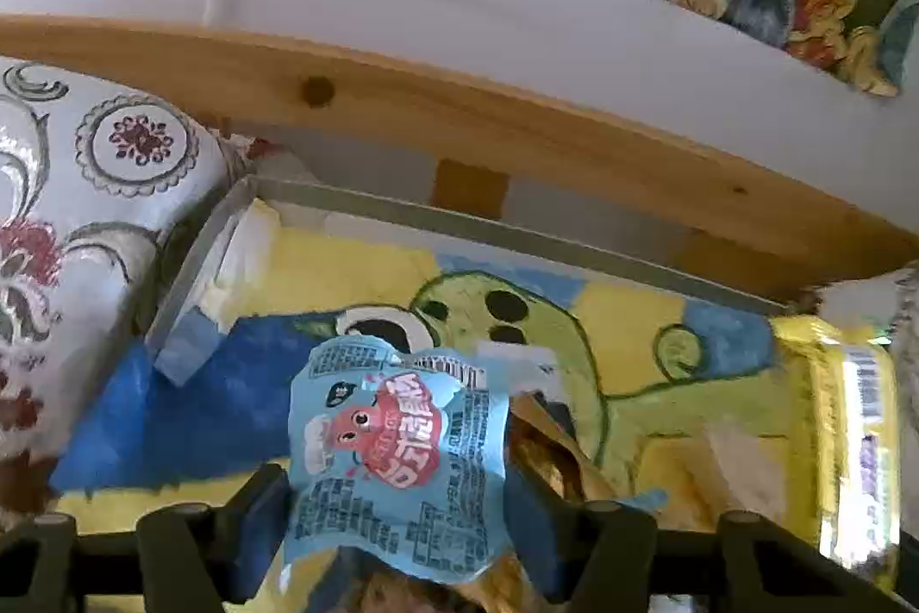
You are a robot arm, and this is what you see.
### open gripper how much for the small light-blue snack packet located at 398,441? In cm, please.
Approximately 4.8 centimeters

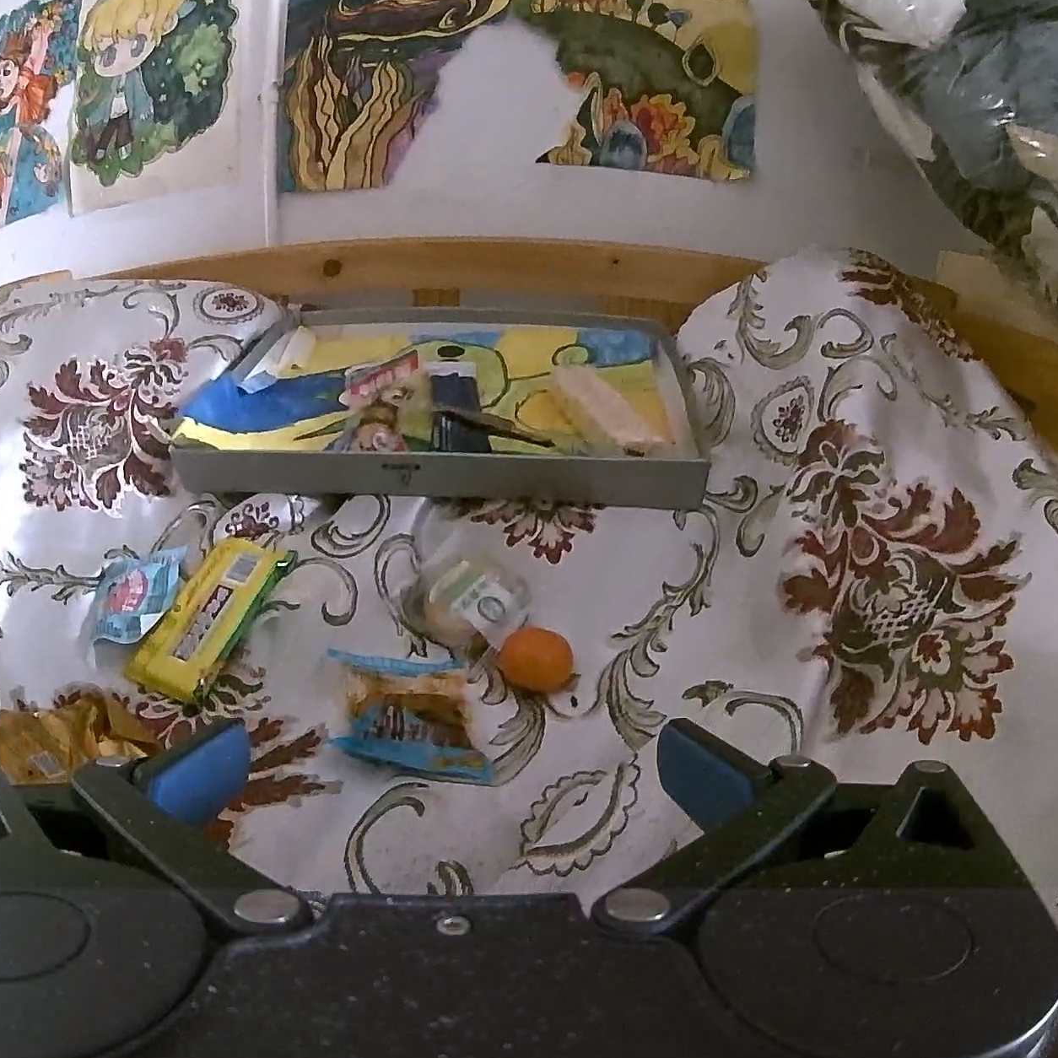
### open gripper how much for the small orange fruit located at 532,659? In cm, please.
Approximately 3.7 centimeters

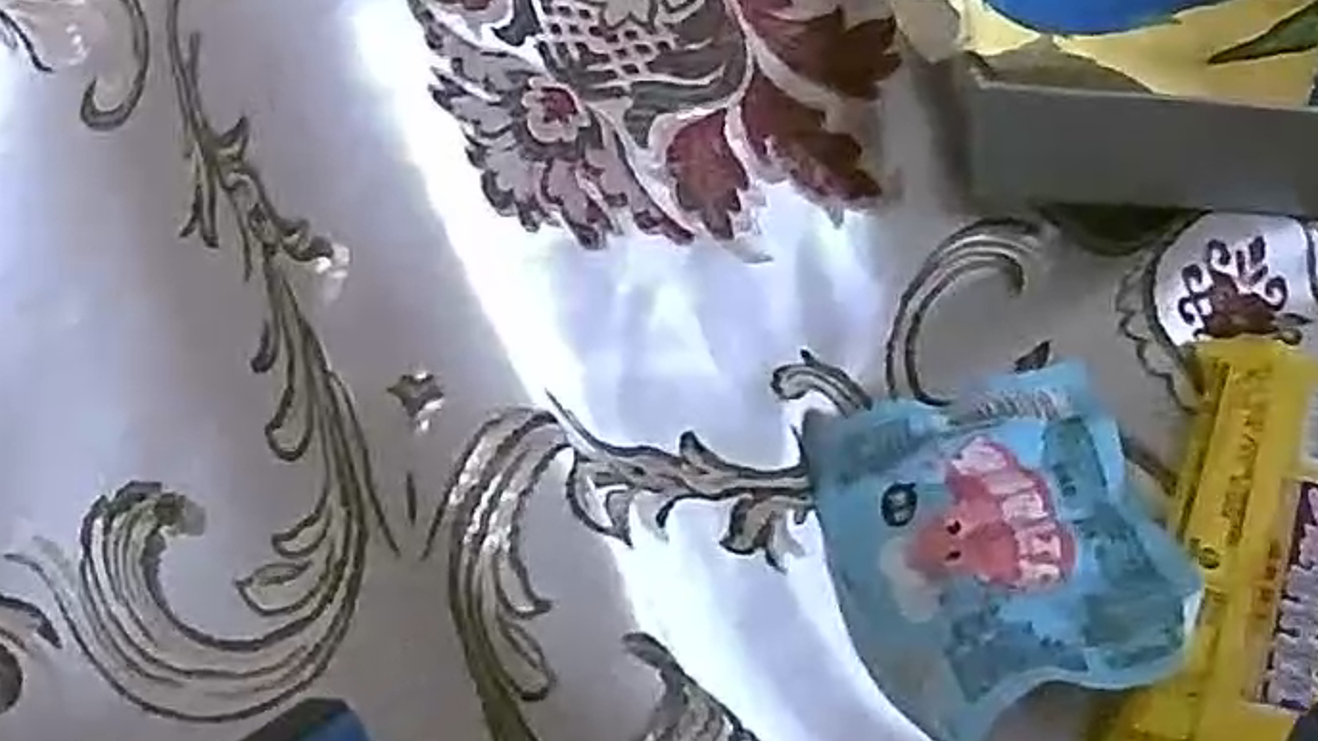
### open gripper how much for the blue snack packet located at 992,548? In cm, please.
Approximately 6.6 centimeters

